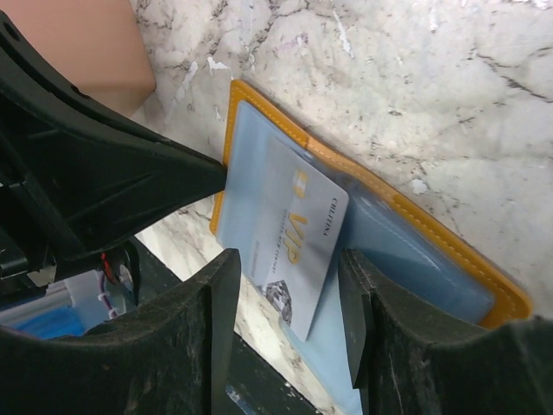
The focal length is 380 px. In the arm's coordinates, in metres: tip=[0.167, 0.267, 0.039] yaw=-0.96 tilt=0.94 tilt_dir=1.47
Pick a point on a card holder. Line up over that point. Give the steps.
Card holder: at (413, 248)
Where the gripper would land: (316, 245)
Error right in the picture ≈ 0.042 m
Error up in the picture ≈ 0.011 m
Picture right, in the arm's axes = (cos(yaw), sin(yaw)) = (cos(-0.96), sin(-0.96)) = (0.574, -0.819)
Picture up, in the arm's axes = (-sin(yaw), cos(yaw)) = (0.819, 0.574)
Move = error right × picture right + error up × picture up = 0.042 × (0.574, -0.819) + 0.011 × (0.819, 0.574) = (0.033, -0.028) m
Target = tip + move = (0.167, 0.267) + (0.033, -0.028) = (0.200, 0.239) m
Distance to move = √(0.033² + (-0.028)²) = 0.043 m
Lined up before the move (within 0.02 m)? 0.043 ≥ 0.02, so no
